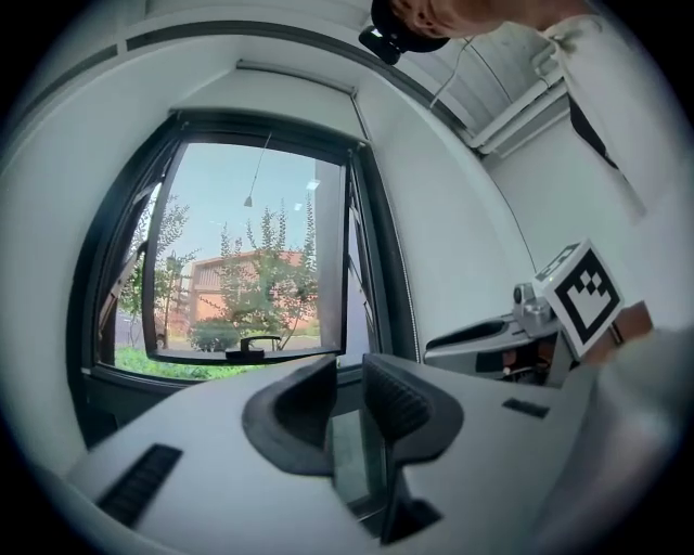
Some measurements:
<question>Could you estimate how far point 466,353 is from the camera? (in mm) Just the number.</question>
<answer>118</answer>
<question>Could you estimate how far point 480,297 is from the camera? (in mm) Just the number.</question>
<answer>243</answer>
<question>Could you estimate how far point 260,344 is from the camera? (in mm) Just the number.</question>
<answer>452</answer>
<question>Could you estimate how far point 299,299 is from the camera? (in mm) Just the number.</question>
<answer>523</answer>
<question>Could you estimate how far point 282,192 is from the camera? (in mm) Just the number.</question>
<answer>523</answer>
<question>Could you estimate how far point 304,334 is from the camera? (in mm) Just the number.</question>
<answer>516</answer>
